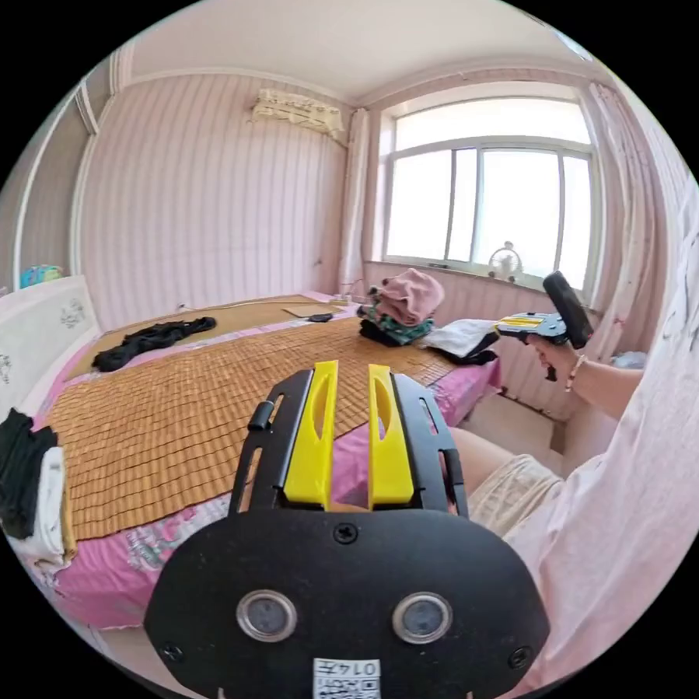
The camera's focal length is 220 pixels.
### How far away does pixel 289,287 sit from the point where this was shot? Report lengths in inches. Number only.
91.3

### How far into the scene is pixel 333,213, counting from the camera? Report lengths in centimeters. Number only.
232.6

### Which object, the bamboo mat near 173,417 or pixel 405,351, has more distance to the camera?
pixel 405,351

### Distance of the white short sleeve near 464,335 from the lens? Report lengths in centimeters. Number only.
105.9

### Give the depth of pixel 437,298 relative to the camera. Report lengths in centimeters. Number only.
107.1

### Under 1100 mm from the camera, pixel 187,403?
yes

